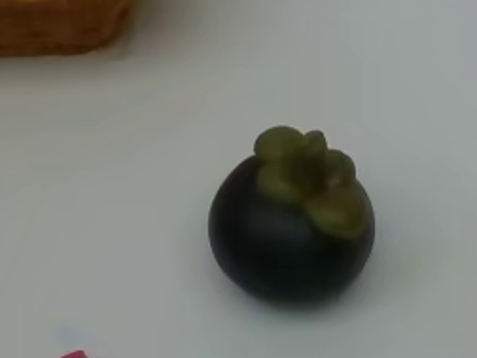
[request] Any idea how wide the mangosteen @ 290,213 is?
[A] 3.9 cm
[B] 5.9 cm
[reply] B
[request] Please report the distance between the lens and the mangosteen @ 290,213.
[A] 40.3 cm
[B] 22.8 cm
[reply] A
